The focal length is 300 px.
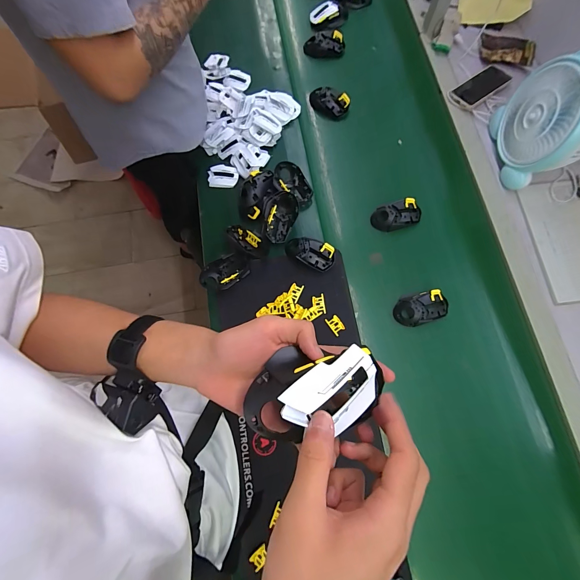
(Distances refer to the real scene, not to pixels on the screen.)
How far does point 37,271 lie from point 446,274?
75.9cm

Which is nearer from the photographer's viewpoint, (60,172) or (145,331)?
(145,331)

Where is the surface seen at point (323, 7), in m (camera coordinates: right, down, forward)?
(0.105, -0.891, 0.937)

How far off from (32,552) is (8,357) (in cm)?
11.6

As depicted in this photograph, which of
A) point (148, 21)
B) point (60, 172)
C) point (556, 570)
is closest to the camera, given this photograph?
point (148, 21)

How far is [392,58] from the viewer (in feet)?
2.95

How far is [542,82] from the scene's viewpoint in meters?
0.64

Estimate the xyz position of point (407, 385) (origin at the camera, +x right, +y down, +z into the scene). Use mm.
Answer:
(274, 224, 697)

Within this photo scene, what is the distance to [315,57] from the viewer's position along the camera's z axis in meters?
0.92

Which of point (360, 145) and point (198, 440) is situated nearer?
point (198, 440)

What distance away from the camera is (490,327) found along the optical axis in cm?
66.0

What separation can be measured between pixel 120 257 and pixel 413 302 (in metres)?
1.54

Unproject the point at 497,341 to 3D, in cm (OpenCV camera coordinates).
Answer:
(45.0, 11.0, 64.5)

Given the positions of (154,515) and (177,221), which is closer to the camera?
(154,515)

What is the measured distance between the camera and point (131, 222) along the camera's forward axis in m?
1.65

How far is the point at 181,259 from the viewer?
5.226 feet

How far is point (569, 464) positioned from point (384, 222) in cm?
61.2

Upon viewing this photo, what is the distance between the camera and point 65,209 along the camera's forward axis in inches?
66.34

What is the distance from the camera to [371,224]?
0.75m

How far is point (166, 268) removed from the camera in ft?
5.28

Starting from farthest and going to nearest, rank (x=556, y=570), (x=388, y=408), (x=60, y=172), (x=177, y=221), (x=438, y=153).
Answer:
1. (x=60, y=172)
2. (x=177, y=221)
3. (x=438, y=153)
4. (x=556, y=570)
5. (x=388, y=408)

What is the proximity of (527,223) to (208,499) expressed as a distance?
874 mm

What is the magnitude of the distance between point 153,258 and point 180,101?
1083 mm
